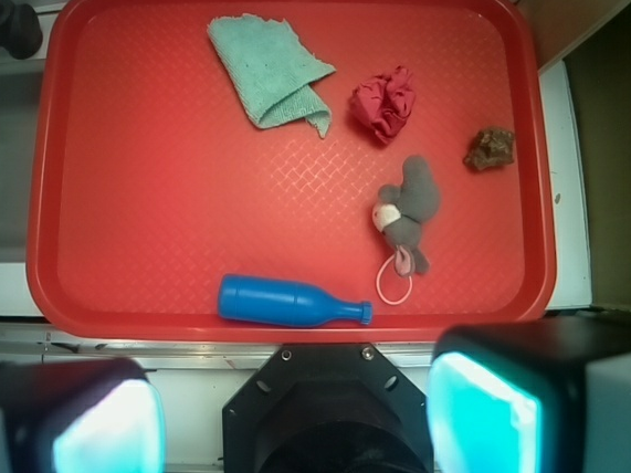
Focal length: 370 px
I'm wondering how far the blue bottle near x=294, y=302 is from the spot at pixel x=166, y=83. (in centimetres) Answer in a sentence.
That's roughly 21.2 centimeters.
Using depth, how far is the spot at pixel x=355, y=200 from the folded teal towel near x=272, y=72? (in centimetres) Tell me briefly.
Approximately 12.8 centimeters.
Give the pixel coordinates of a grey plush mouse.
x=408, y=210
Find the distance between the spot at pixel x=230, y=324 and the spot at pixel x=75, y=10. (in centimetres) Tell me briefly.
Somewhere around 30.7 centimeters.
